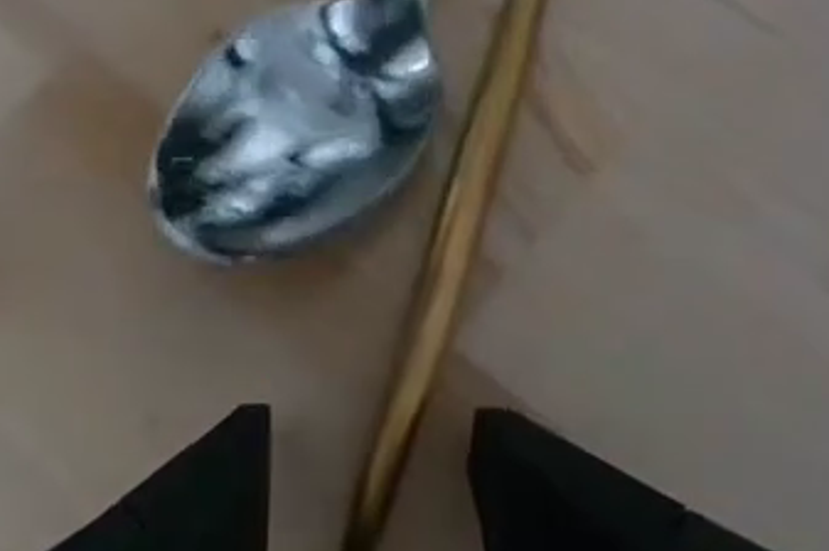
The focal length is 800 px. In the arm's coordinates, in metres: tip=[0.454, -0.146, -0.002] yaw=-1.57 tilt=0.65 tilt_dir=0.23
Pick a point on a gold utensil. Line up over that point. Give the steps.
Gold utensil: at (461, 215)
Where the gripper would land: (389, 451)
Error right in the image: about 0.012 m
Error up in the image: about 0.033 m
Image right, in the arm's axes = (cos(yaw), sin(yaw)) = (cos(-1.57), sin(-1.57)) = (0.001, -1.000)
Image up, in the arm's axes = (-sin(yaw), cos(yaw)) = (1.000, 0.001)
Move = error right * image right + error up * image up = 0.012 * (0.001, -1.000) + 0.033 * (1.000, 0.001) = (0.033, -0.012) m
Target = tip + move = (0.454, -0.146) + (0.033, -0.012) = (0.487, -0.158) m
Distance to move = sqrt(0.033^2 + (-0.012)^2) = 0.035 m
Lined up before moving (within 0.02 m)? 0.035 >= 0.02, so no
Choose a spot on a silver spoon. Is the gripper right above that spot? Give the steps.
Silver spoon: at (301, 119)
Where the gripper would land: (389, 451)
Error right in the image: about -0.009 m
Error up in the image: about 0.043 m
Image right, in the arm's axes = (cos(yaw), sin(yaw)) = (cos(-1.57), sin(-1.57)) = (0.001, -1.000)
Image up, in the arm's axes = (-sin(yaw), cos(yaw)) = (1.000, 0.001)
Move = error right * image right + error up * image up = -0.009 * (0.001, -1.000) + 0.043 * (1.000, 0.001) = (0.043, 0.009) m
Target = tip + move = (0.454, -0.146) + (0.043, 0.009) = (0.497, -0.137) m
Distance to move = sqrt(0.043^2 + 0.009^2) = 0.044 m
Lined up (within 0.02 m)? 0.044 >= 0.02, so no
